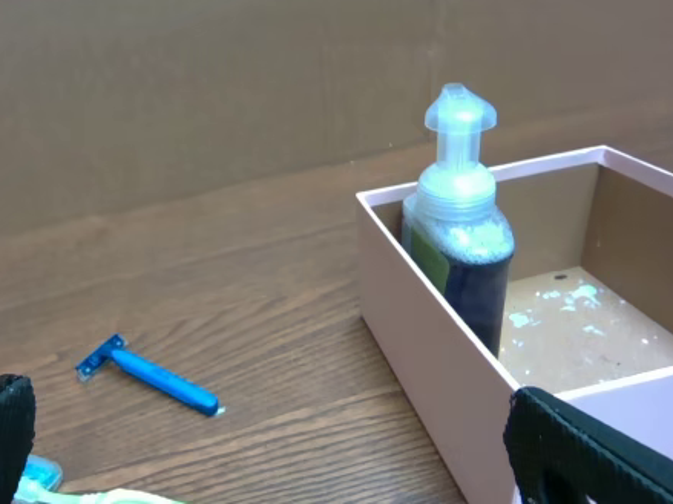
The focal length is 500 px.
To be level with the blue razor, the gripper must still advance 19.3 centimetres.
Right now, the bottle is 20.6 centimetres from the gripper tips.
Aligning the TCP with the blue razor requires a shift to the left.
